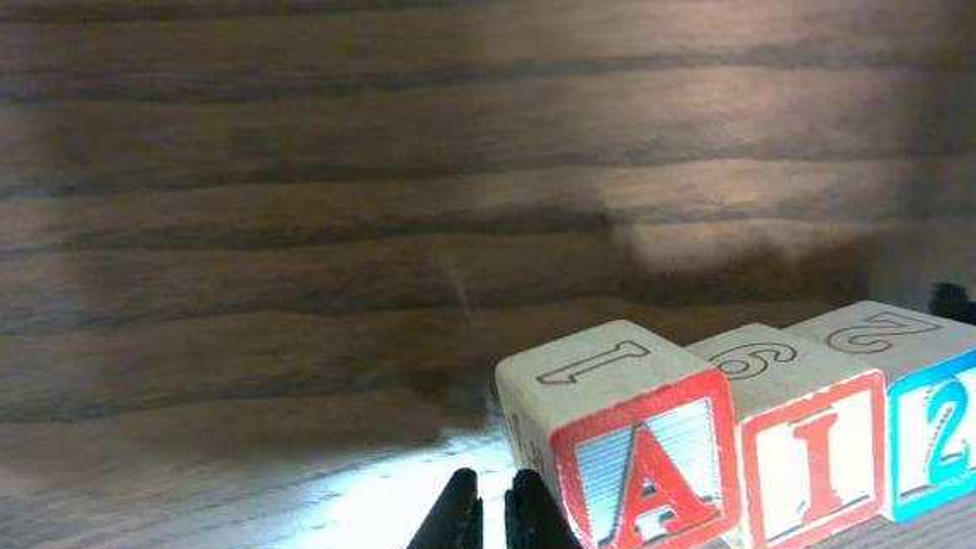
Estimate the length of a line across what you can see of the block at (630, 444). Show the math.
True span ≈ 3.1 cm
Opposite edges: (543, 475), (731, 409)
Apparent span = √((731 - 543)² + (475 - 409)²) = 199 px
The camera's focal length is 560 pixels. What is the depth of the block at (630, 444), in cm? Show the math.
Distance from the camera = focal length · true span / apparent span = 560 · 3.1 / 199 = 8.7 cm
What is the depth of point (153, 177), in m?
0.084
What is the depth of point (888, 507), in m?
0.100
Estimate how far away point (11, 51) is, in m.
0.076
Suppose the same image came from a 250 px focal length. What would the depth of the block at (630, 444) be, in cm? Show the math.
Distance from the camera = focal length · true span / apparent span = 250 · 3.1 / 199 = 3.9 cm
